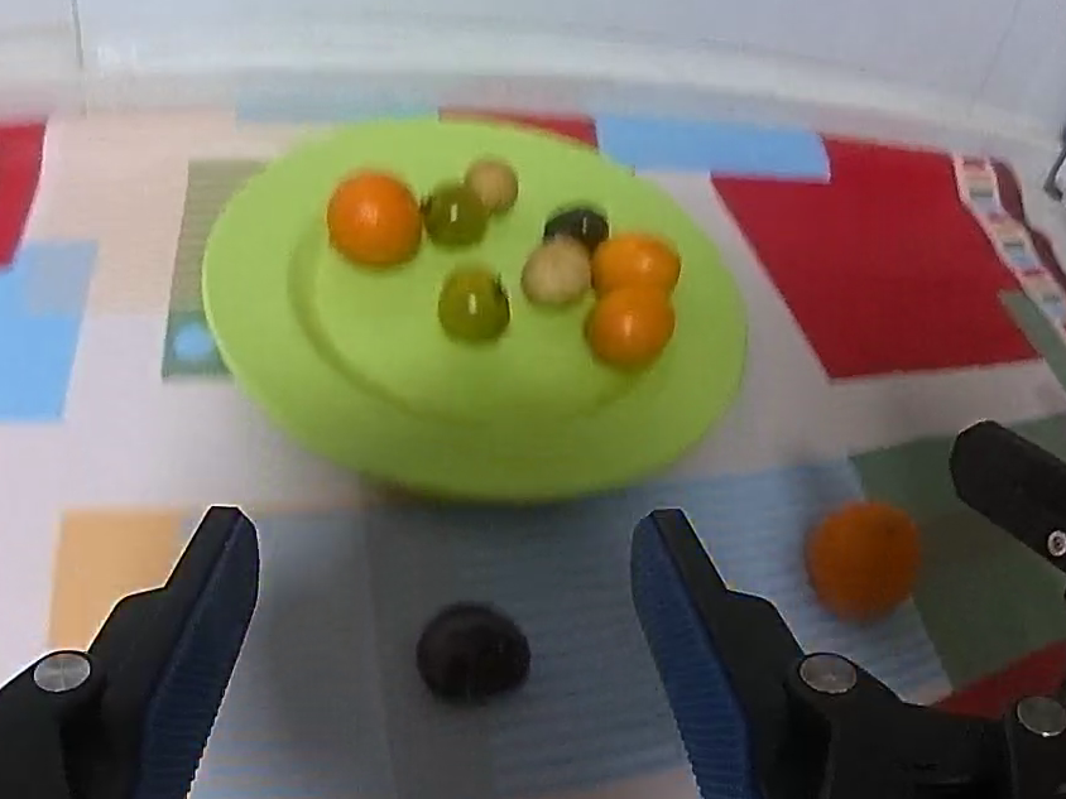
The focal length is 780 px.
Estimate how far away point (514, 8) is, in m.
0.379
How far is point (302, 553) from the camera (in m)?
0.231
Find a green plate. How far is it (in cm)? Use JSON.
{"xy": [337, 349], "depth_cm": 28.6}
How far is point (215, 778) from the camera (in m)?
0.178
